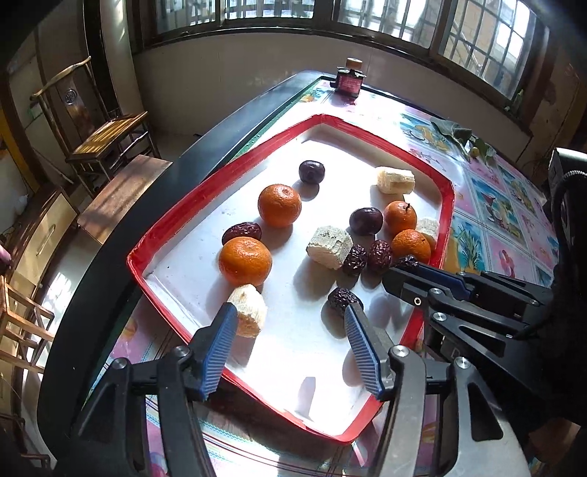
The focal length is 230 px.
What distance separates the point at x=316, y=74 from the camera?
Roughly 17.9 in
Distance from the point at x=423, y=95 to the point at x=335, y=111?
Roughly 36.9 in
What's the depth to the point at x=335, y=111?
Roughly 13.3 in
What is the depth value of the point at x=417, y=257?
Roughly 6.3 in
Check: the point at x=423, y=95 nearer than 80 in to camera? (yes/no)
Yes
